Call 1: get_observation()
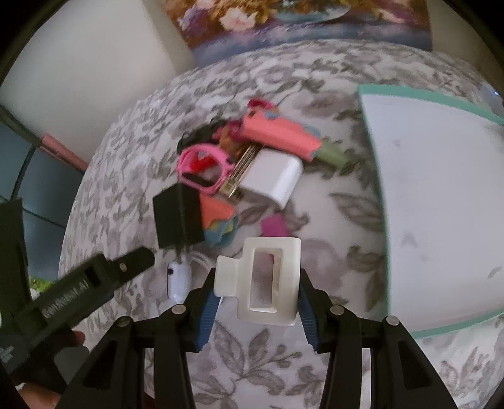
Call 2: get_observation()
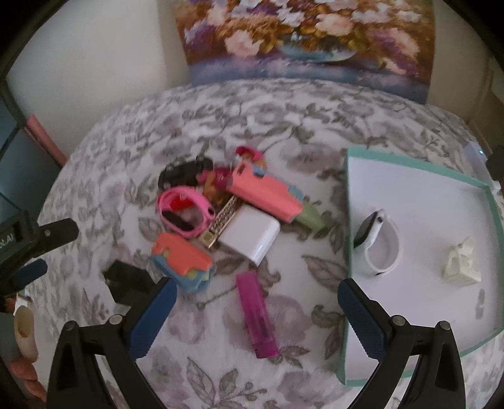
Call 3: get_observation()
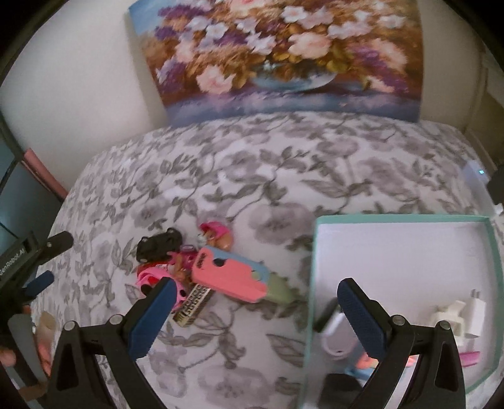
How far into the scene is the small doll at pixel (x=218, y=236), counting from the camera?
The camera is 20.0 cm from the small doll at pixel (x=218, y=236).

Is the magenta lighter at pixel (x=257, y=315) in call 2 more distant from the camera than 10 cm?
yes

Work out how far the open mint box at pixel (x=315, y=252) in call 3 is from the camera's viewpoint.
Depth: 17.0 cm.

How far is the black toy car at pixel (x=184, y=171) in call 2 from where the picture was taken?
Depth: 22.1 cm.

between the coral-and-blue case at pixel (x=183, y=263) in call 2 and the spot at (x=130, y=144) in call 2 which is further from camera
The spot at (x=130, y=144) in call 2 is deeper.

